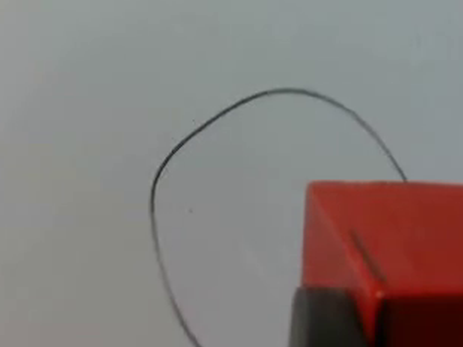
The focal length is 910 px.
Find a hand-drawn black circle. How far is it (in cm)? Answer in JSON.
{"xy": [218, 220], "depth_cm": 34.8}
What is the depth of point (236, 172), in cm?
35.6
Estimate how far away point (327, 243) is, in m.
0.141
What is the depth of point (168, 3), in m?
0.379
